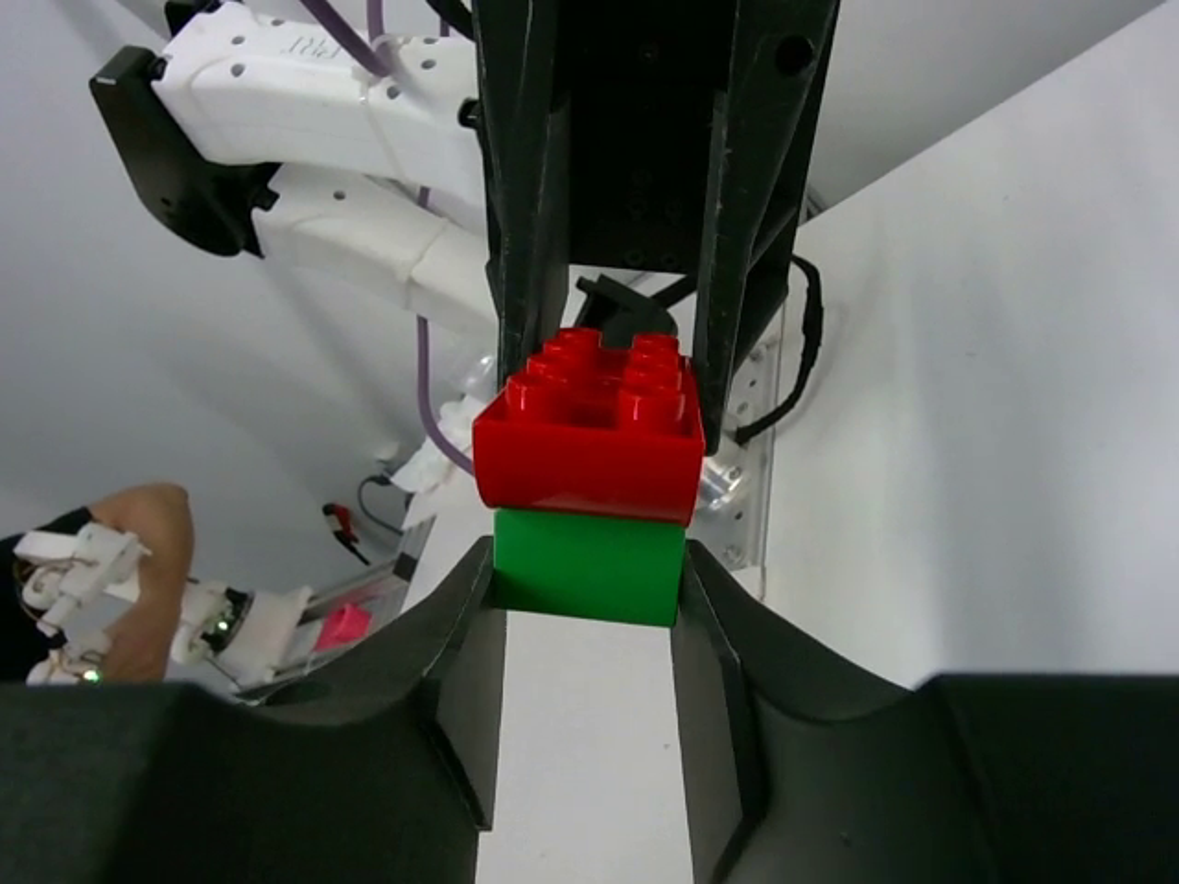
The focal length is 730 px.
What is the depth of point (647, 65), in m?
0.173
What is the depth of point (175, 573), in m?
0.942
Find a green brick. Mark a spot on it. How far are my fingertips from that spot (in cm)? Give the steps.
Where the fingertips would meet: at (589, 556), depth ~ 14.9 cm
Green brick: at (571, 566), depth ~ 12.3 cm
Forward = object depth - fingertip depth = 12.3 - 14.9 = -2.6 cm
Right of the fingertips ~ -0.2 cm
Down from the fingertips ~ -0.2 cm
Distance = sqrt(forward**2 + right**2 + down**2) = sqrt((-2.6)**2 + (-0.2)**2 + (-0.2)**2) = 2.6 cm
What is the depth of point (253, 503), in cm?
166.8
